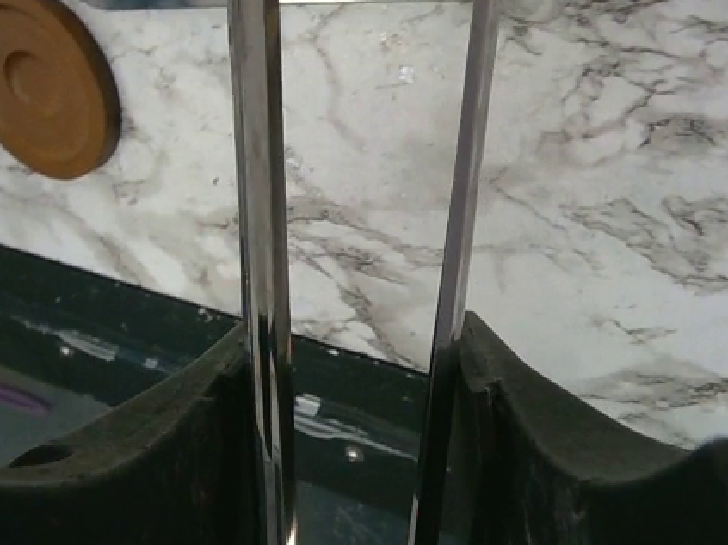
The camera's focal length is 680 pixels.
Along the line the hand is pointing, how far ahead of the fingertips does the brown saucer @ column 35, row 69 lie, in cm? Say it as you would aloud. twenty-three centimetres
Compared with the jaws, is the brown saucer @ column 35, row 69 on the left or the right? left
